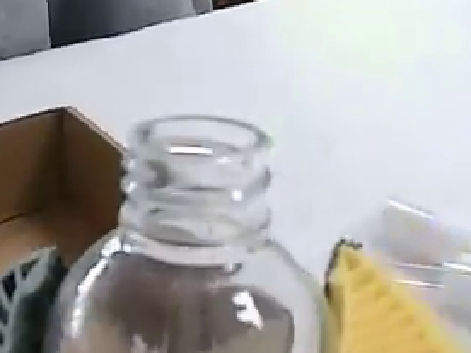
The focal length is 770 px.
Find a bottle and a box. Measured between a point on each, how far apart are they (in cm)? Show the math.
Bottle: pixel (186, 331), depth ≈ 10.2 cm
Box: pixel (4, 191), depth ≈ 35.0 cm
Difference across the image ≈ 7.0 cm
Depth difference = 35.0 − 10.2 = 24.8 cm
Straight-line distance = √(difference across the image² + depth difference²) = √(7.0² + 24.8²) = 25.8 cm
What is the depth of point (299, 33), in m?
0.559
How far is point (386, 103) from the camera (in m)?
0.462
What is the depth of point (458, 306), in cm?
30.8
